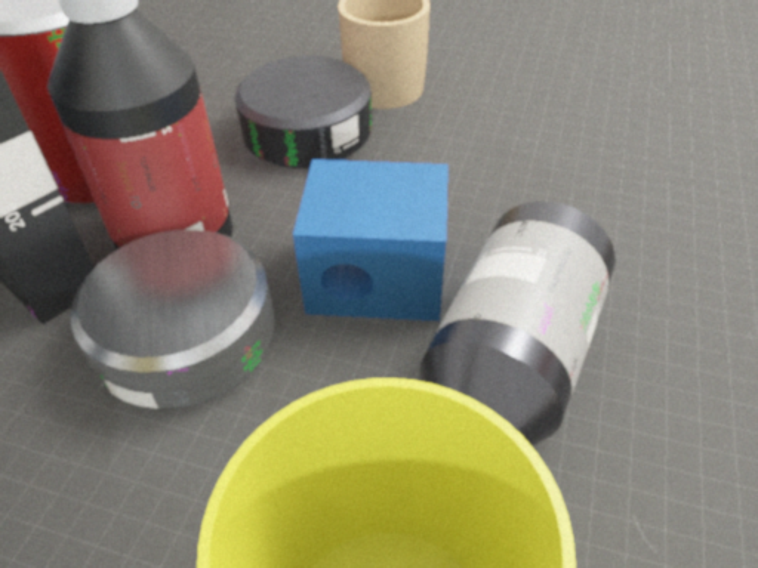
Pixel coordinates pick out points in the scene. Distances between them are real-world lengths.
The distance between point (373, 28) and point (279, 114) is 3.4 in.
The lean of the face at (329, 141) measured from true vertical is 0 degrees.
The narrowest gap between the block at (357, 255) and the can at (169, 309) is 0.6 in.
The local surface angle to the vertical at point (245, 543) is 3 degrees.
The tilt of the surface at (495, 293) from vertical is 71 degrees.
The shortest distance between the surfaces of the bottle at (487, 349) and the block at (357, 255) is 0.4 in.
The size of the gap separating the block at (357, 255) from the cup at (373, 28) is 5.2 in.
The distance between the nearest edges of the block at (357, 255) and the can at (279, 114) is 2.4 in.
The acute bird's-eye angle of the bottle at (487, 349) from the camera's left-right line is 64 degrees.
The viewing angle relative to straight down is 44 degrees.
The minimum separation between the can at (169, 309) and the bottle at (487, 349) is 2.9 in.
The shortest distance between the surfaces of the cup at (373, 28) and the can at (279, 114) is 0.2 in.
